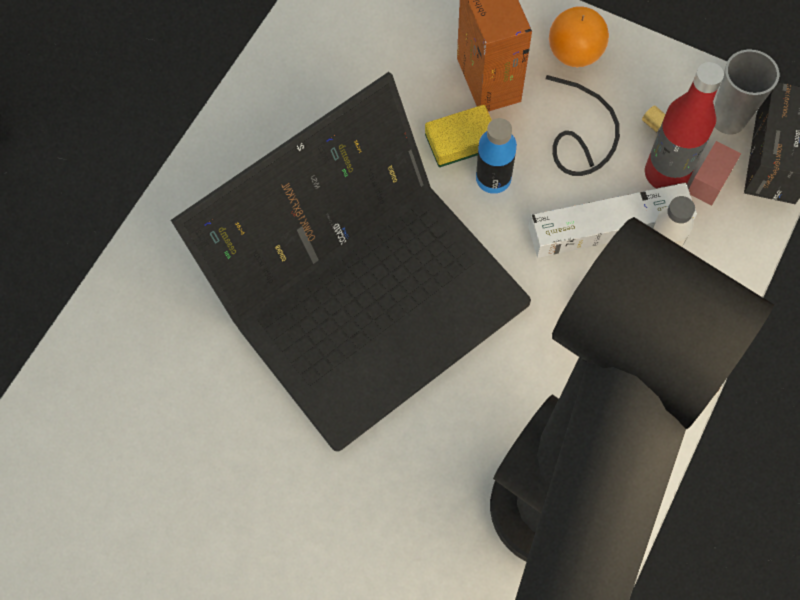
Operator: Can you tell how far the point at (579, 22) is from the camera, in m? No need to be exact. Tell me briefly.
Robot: Roughly 1.4 m.
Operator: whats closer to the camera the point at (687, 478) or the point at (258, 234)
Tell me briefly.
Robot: I'd say the point at (258, 234).
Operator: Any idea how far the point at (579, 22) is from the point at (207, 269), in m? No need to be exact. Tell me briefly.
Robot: 0.6 m or so.
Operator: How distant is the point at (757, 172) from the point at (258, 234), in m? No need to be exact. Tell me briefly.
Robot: I get 0.6 m.
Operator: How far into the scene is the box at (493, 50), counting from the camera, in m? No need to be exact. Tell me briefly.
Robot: Estimated at 1.3 m.
